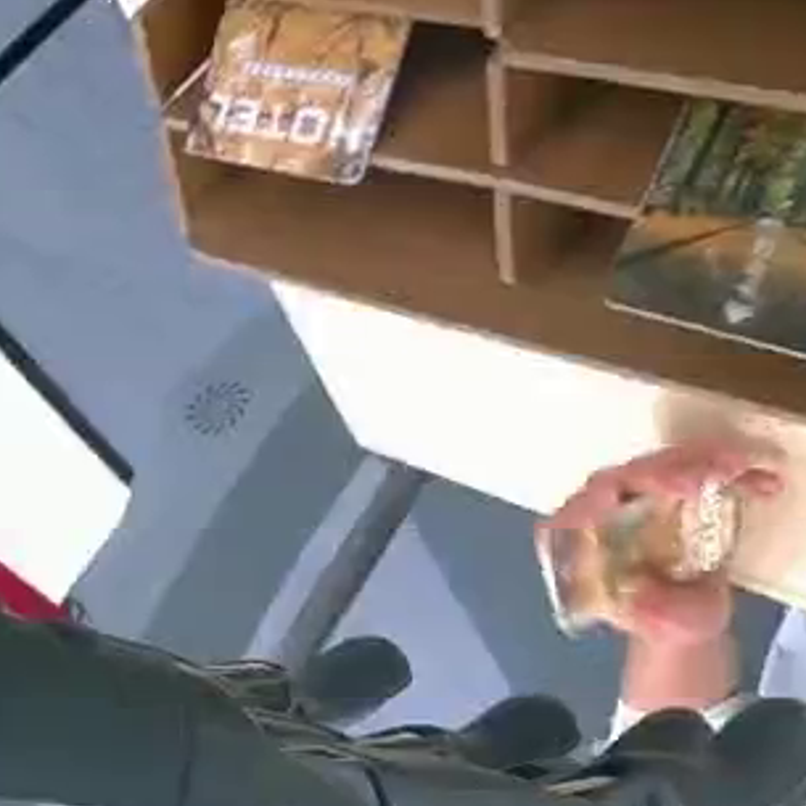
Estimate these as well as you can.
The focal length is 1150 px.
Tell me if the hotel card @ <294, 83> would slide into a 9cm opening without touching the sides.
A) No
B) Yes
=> B)
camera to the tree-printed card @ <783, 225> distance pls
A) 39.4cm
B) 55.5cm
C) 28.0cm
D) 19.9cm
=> D)
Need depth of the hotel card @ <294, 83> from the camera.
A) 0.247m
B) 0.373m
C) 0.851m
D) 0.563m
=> A)
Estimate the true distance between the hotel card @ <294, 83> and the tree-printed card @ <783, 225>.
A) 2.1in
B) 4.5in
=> B)
